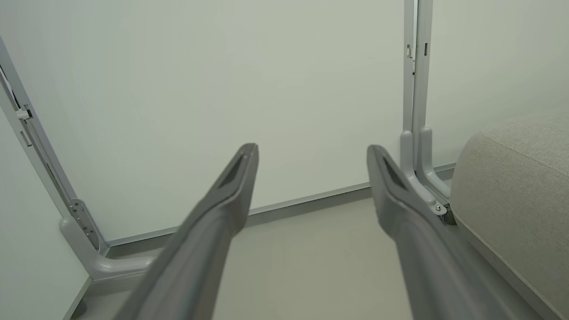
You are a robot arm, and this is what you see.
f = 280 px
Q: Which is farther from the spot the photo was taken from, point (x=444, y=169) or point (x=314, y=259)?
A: Point (x=444, y=169).
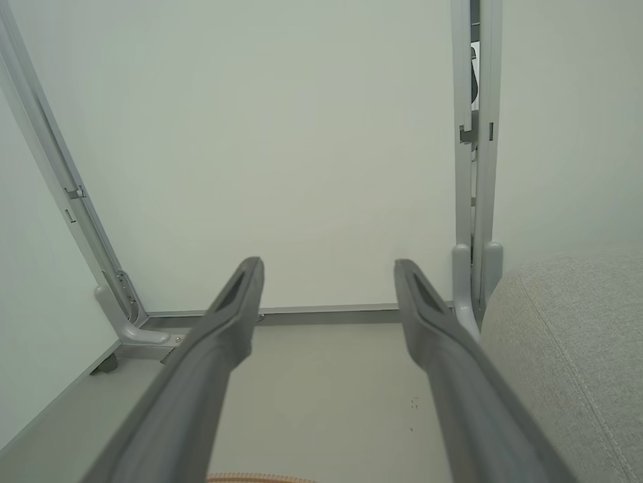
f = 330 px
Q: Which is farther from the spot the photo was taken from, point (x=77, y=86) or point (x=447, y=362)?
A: Point (x=77, y=86).
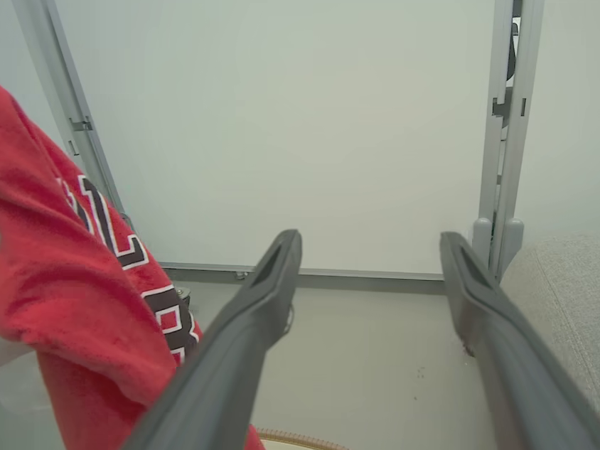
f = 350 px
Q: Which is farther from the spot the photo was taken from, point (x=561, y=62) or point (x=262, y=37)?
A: Point (x=262, y=37).
